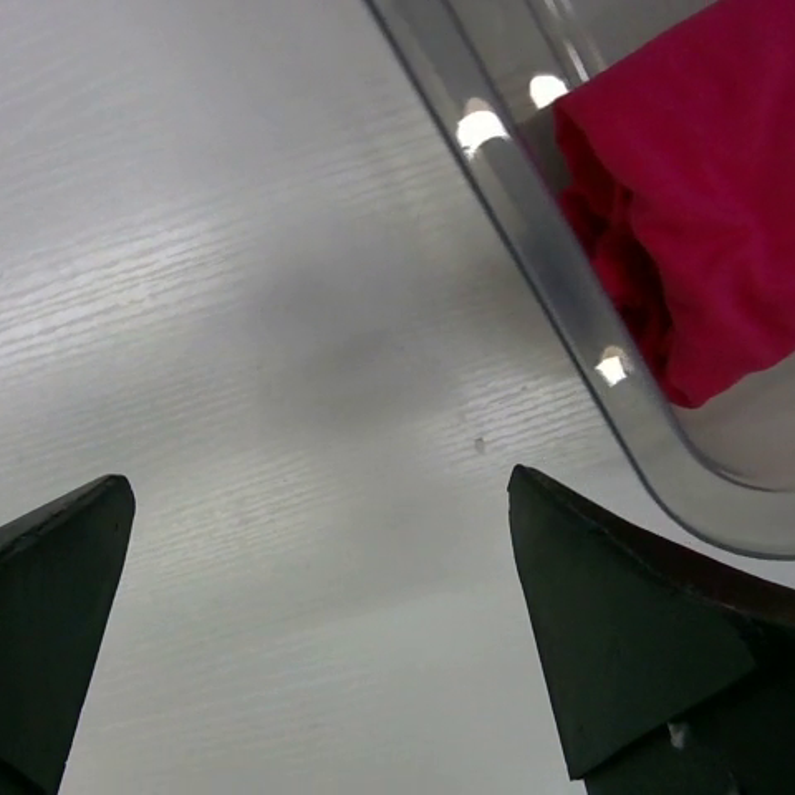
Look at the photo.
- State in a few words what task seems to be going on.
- Handling cloth in a bin
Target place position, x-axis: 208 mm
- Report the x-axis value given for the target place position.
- The target place position's x-axis value is 208 mm.
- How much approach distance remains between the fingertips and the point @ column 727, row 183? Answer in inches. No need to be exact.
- 2 in.
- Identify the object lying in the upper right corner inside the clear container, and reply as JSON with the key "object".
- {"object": "red cloth"}
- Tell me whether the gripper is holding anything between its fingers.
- No, there is nothing between the gripper's fingers.
